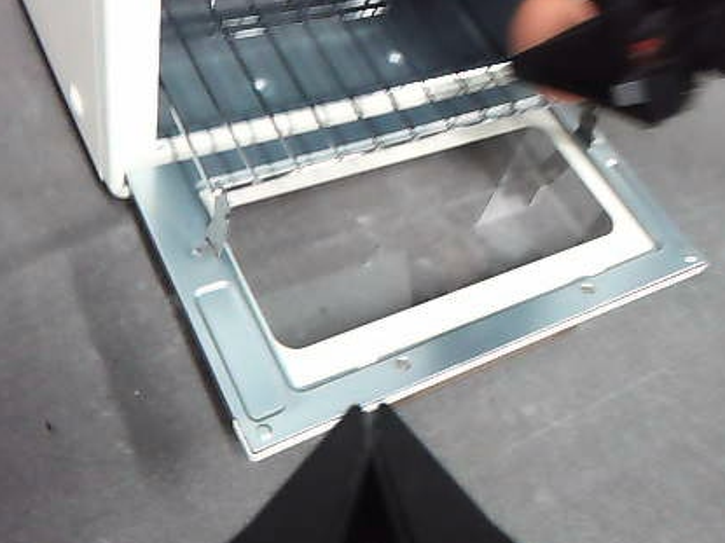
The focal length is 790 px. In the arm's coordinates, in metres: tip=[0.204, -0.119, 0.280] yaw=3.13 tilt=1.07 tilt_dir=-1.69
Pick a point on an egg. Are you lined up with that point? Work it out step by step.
Egg: pixel (554, 14)
Where the gripper would land, going straight down: below the image
Error right in the image ≈ 0.111 m
Error up in the image ≈ 0.281 m
Image right, in the arm's axes = (cos(yaw), sin(yaw)) = (cos(3.13), sin(3.13)) = (-1.000, 0.012)
Image up, in the arm's axes = (-sin(yaw), cos(yaw)) = (-0.012, -1.000)
Move = error right × image right + error up × image up = 0.111 × (-1.000, 0.012) + 0.281 × (-0.012, -1.000) = (-0.114, -0.280) m
Goal = tip + move = (0.204, -0.119) + (-0.114, -0.280) = (0.090, -0.399) m
Length of the move = √((-0.114)² + (-0.280)²) = 0.302 m
Lined up (within 0.02 m)? 0.302 ≥ 0.02, so no
